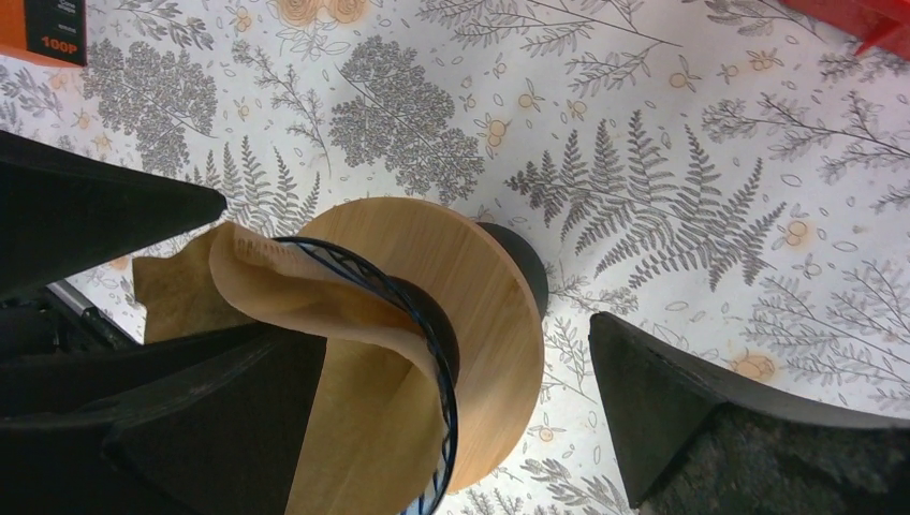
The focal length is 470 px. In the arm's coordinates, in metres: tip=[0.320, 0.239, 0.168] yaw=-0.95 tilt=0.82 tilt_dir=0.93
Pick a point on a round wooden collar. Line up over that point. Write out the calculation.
Round wooden collar: at (430, 249)
Where the gripper would land: (473, 309)
Offset right in the picture ≈ -0.016 m
Offset up in the picture ≈ 0.022 m
Picture right, in the arm's axes = (cos(yaw), sin(yaw)) = (cos(-0.95), sin(-0.95)) = (0.582, -0.813)
Picture up, in the arm's axes = (-sin(yaw), cos(yaw)) = (0.813, 0.582)
Move = offset right × picture right + offset up × picture up = -0.016 × (0.582, -0.813) + 0.022 × (0.813, 0.582) = (0.009, 0.026) m
New position = tip + move = (0.320, 0.239) + (0.009, 0.026) = (0.329, 0.265) m
Length of the move = √(0.009² + 0.026²) = 0.028 m
Lined up before the move (within 0.02 m)? 0.028 ≥ 0.02, so no
